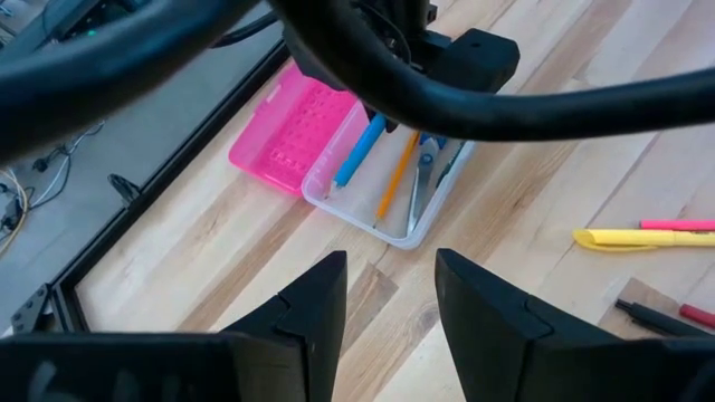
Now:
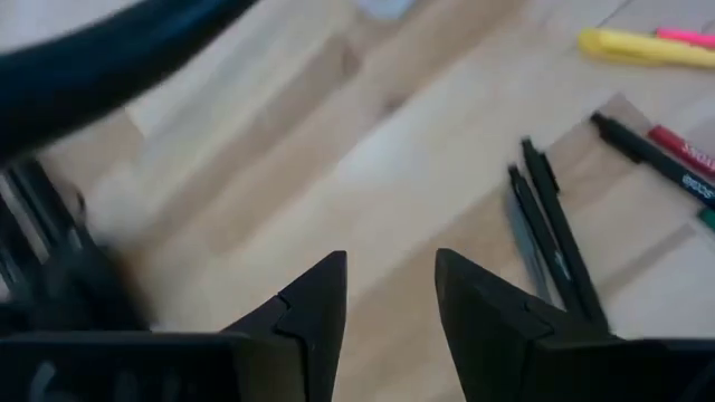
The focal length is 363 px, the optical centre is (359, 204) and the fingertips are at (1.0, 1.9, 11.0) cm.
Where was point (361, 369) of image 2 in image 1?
out of view
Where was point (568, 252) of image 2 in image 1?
out of view
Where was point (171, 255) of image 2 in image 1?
out of view
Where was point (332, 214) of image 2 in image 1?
out of view
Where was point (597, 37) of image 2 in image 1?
[589, 236]
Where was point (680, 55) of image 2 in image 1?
[670, 240]
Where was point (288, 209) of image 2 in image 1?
out of view
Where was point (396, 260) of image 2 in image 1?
out of view
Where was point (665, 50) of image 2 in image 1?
[654, 238]
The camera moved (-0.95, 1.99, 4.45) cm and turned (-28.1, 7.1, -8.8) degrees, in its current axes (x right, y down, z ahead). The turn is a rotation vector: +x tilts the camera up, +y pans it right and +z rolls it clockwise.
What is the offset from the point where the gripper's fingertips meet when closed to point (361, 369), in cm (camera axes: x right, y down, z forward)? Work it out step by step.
Match in image 1: out of view, so can't triangulate
Estimated depth ≈ 26.9 cm
Right of the camera = (x − centre x) × depth / focal length = (361 − 359) × 26.9 / 363 = 0.1 cm
Down from the camera = (y − centre y) × depth / focal length = (369 − 204) × 26.9 / 363 = 12.2 cm
Offset = (right, down, depth) − fingertips = (0.1, 12.2, 26.9) − (1.0, 1.9, 11.0) = (-0.9, 10.3, 15.9) cm
Between the fingers? no
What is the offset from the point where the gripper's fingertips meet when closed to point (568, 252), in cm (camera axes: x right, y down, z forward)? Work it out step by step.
Match in image 1: out of view, so can't triangulate
Estimated depth ≈ 23.4 cm
Right of the camera = (x − centre x) × depth / focal length = (568 − 359) × 23.4 / 363 = 13.5 cm
Down from the camera = (y − centre y) × depth / focal length = (252 − 204) × 23.4 / 363 = 3.1 cm
Offset = (right, down, depth) − fingertips = (13.5, 3.1, 23.4) − (1.0, 1.9, 11.0) = (12.5, 1.2, 12.4) cm
Between the fingers? no
